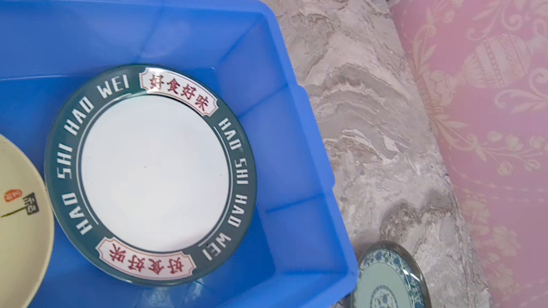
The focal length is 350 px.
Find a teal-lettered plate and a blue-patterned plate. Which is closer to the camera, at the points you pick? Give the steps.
Teal-lettered plate: pixel (148, 152), depth ≈ 30.8 cm
Blue-patterned plate: pixel (390, 301), depth ≈ 44.9 cm
Comparison: 30.8 < 44.9
Answer: teal-lettered plate
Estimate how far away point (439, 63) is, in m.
0.66
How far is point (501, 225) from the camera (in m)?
0.63
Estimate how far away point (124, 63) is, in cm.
30.6
